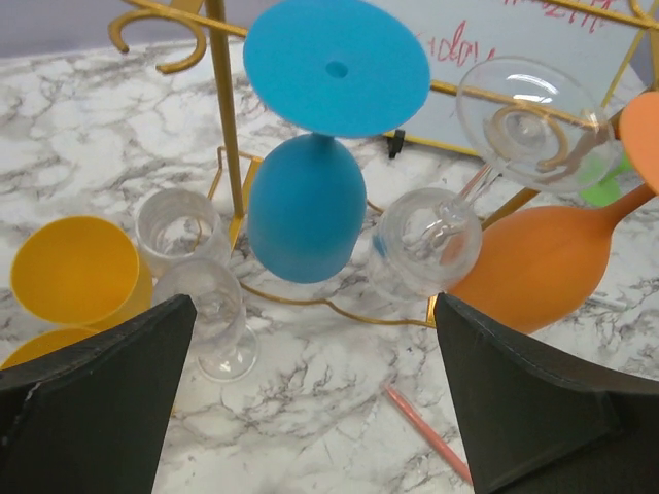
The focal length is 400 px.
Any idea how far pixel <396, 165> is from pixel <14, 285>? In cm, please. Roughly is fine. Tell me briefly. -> Between pixel <396, 165> and pixel <14, 285>, the distance is 45 cm.
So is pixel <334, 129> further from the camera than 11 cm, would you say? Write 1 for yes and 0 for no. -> 1
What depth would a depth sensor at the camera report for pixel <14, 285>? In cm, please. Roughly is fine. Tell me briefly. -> From the viewpoint of this photo, pixel <14, 285> is 27 cm away.
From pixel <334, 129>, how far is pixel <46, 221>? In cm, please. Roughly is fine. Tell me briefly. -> Between pixel <334, 129> and pixel <46, 221>, the distance is 45 cm.
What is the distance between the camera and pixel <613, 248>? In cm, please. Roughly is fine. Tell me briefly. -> Pixel <613, 248> lies at roughly 57 cm from the camera.
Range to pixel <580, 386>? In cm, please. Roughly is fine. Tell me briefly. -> In this image, the depth of pixel <580, 386> is roughly 7 cm.
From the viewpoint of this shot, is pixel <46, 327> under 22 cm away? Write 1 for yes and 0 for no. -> 0
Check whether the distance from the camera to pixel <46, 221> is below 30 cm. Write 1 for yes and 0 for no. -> 0
